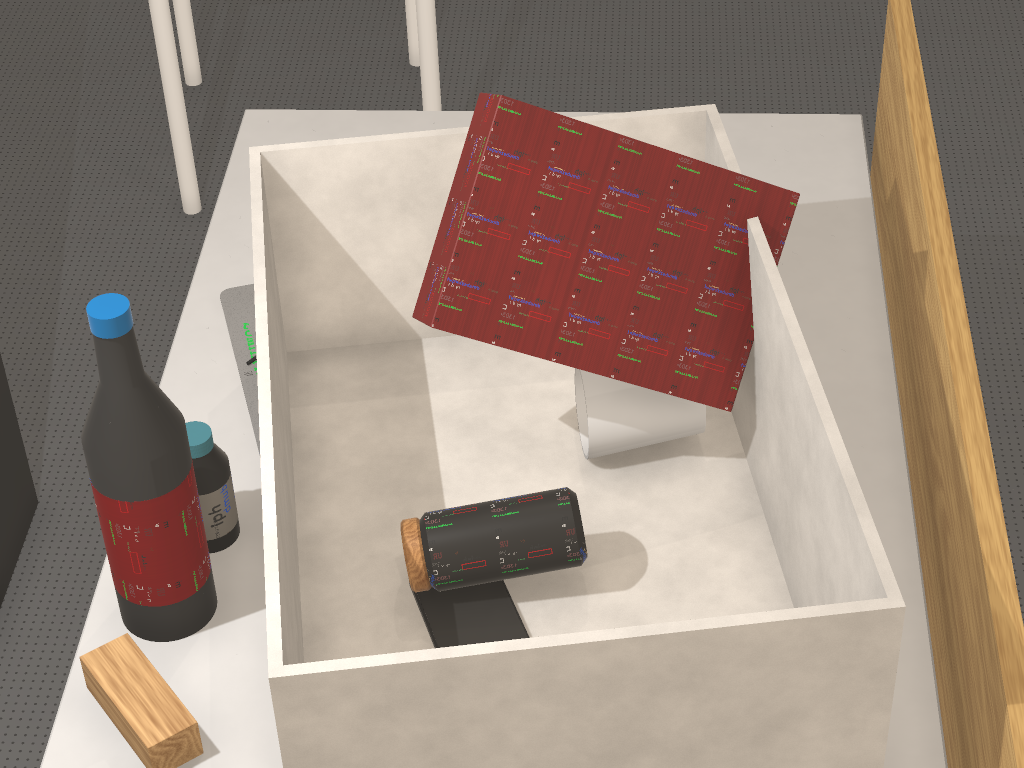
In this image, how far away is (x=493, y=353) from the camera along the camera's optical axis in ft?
5.885

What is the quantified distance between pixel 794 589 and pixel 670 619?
9.9cm

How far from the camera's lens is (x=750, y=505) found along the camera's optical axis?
5.350 ft

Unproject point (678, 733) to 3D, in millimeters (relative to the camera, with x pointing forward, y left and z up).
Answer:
(1295, -109, -229)

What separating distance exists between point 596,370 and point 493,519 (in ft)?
0.471

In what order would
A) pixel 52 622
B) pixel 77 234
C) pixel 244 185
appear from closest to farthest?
pixel 244 185 → pixel 52 622 → pixel 77 234

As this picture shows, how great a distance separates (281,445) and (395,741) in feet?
1.043

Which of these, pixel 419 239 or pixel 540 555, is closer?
pixel 540 555

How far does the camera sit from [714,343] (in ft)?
5.179

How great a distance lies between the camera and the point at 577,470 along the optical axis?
1670mm

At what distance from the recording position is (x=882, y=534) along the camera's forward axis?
1.606 meters

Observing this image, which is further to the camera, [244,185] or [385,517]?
[244,185]

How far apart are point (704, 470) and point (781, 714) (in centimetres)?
39.7

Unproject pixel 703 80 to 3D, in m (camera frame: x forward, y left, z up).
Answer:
(3.298, -0.319, 0.506)

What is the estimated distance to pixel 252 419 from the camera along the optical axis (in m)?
1.738

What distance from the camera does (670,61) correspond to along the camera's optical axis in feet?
10.984

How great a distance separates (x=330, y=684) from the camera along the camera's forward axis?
1.224m
